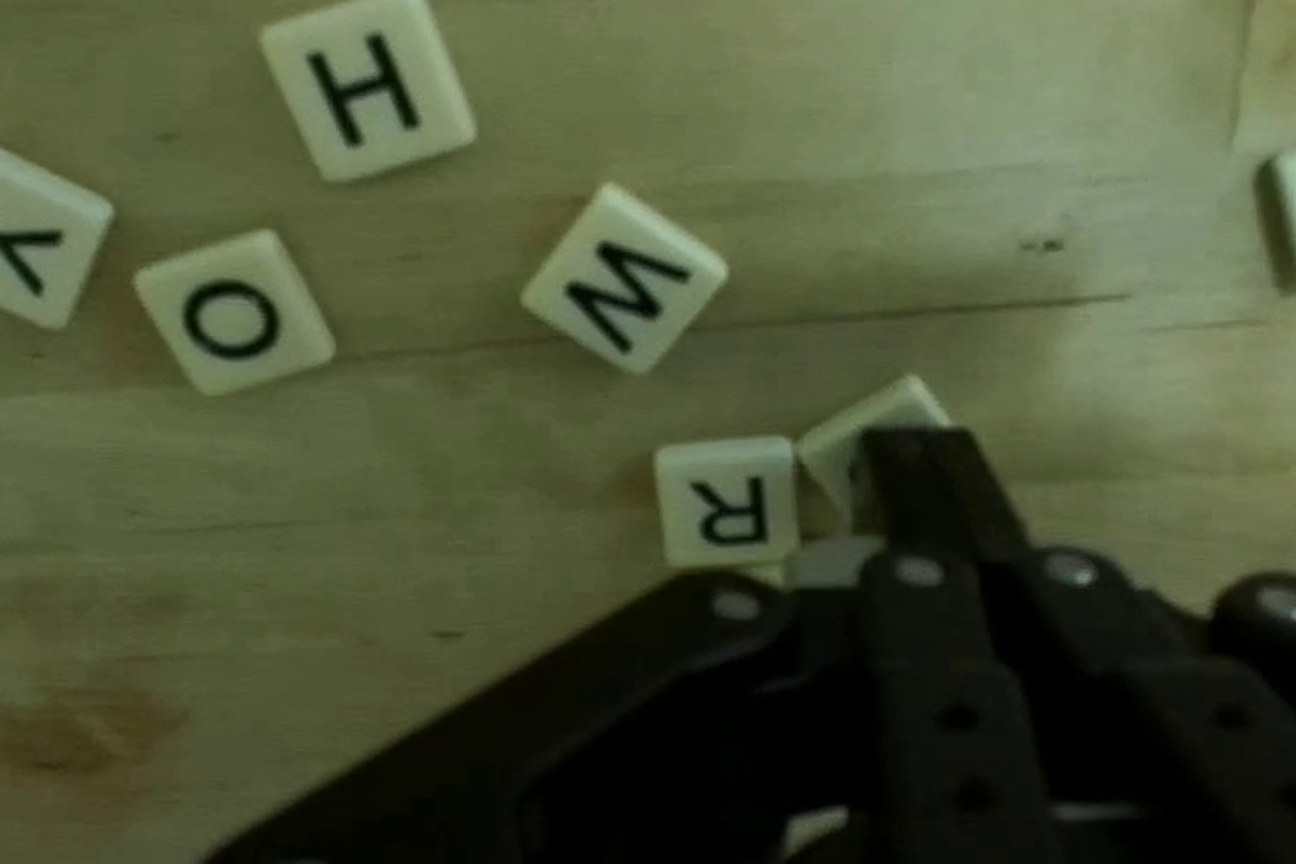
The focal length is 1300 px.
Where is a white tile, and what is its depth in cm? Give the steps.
Location: (360, 61)
Edges: (337, 6), (402, 166)
Size in pixels = sqrt((402 - 337)^2 + (166 - 6)^2) = 173 px
Actual size: about 1.9 cm
Distance from the camera = focal length * actual size / size in pixels = 1300 * 1.9 / 173 = 14.3 cm
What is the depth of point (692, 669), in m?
0.11
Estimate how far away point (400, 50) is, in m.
0.14
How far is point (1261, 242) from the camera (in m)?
0.16
